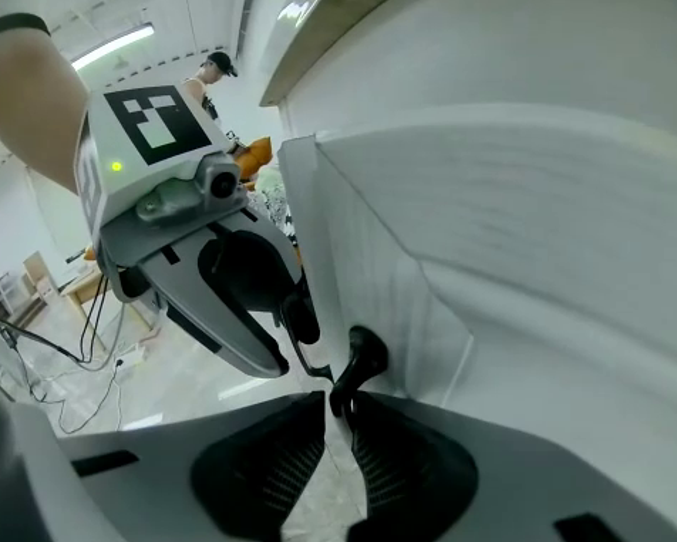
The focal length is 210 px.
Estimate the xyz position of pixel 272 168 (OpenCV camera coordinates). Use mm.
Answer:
(-283, -444, 862)

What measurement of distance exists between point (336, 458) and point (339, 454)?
0.014m

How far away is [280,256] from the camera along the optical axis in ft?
0.538

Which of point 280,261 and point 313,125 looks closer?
point 280,261

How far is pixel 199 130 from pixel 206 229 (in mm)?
68

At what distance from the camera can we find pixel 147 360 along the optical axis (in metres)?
0.837

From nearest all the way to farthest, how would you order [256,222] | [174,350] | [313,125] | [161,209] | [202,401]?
[161,209] < [256,222] < [313,125] < [202,401] < [174,350]

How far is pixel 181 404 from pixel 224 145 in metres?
0.960

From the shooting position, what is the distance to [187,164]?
109 millimetres

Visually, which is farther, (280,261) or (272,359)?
(280,261)

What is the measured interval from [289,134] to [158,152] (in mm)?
251

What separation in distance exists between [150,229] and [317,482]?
66.0 centimetres

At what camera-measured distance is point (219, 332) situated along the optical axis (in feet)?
0.337

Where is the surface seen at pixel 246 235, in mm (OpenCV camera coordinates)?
(-68, -27, 151)

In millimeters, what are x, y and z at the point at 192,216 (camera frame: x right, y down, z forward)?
(-95, -37, 124)

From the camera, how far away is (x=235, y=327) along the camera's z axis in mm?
109

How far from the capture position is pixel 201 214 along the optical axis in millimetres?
128

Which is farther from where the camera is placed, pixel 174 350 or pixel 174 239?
pixel 174 350

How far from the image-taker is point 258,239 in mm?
156

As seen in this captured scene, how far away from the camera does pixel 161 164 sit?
0.096 meters

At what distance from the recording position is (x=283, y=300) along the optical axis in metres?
0.159

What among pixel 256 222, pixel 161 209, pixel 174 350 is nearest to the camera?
pixel 161 209

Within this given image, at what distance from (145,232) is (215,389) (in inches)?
33.42
